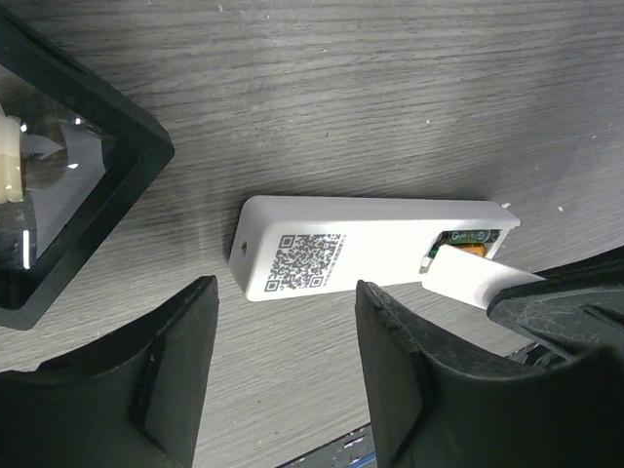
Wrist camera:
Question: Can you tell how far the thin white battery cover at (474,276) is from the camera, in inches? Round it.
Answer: Somewhere near 7 in.

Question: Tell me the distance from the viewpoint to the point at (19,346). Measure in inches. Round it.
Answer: Its depth is about 6 in.

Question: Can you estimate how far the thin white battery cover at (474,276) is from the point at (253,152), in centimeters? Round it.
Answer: I'd say 11 cm.

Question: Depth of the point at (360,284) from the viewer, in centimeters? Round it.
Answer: About 14 cm.

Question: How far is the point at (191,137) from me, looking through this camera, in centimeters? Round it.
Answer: Close to 13 cm.

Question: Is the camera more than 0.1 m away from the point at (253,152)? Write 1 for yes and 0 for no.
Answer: 1

